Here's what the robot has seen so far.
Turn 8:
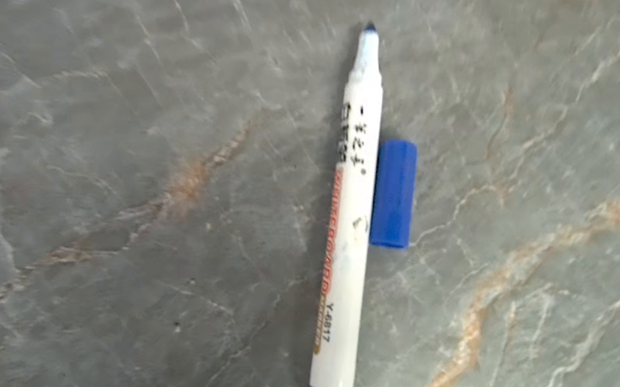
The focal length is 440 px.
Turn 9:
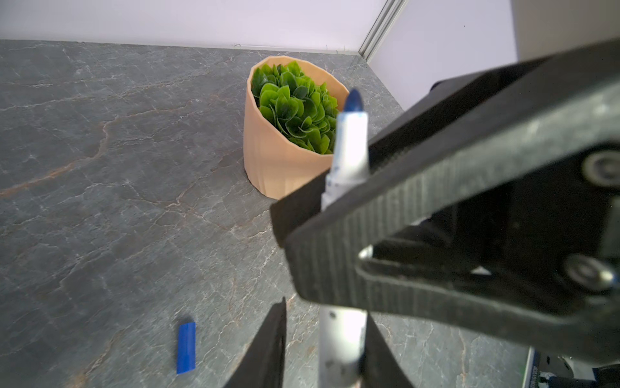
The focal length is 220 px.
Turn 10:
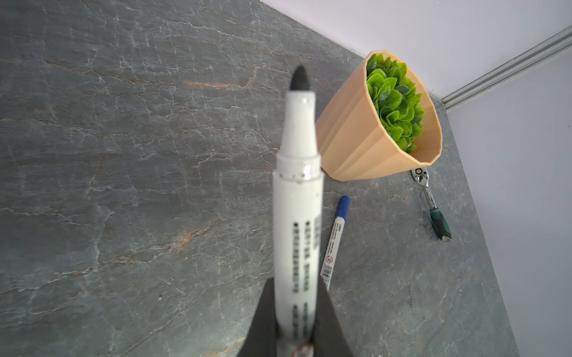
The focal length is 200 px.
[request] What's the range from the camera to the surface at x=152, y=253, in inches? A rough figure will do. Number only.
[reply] 7
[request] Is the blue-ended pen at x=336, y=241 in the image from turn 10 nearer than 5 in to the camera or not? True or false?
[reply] false
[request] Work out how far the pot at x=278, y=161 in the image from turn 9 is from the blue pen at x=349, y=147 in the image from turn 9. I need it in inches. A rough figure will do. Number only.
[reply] 6
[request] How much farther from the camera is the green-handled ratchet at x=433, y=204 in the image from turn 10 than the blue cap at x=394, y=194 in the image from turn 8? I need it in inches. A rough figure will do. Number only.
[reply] 10
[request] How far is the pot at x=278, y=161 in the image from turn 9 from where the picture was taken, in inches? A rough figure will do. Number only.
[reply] 8
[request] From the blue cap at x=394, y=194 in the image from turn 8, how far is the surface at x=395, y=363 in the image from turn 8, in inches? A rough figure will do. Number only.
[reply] 2
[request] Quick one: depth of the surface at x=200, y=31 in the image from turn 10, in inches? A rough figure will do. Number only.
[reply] 10
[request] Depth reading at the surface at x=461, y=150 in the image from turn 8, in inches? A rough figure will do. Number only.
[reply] 7
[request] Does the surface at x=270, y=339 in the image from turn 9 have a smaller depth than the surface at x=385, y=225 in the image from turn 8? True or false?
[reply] true
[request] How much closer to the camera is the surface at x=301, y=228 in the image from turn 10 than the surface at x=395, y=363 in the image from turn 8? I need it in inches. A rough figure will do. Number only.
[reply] 4
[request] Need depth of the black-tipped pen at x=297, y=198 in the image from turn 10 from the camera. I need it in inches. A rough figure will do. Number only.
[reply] 2
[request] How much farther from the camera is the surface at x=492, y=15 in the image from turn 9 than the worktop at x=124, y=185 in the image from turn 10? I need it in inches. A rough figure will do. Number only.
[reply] 11
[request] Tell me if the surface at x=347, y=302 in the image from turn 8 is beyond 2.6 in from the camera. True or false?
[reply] true
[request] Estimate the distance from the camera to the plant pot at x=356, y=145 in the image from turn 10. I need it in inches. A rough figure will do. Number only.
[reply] 9
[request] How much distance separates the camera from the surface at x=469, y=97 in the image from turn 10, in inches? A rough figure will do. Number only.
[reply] 24
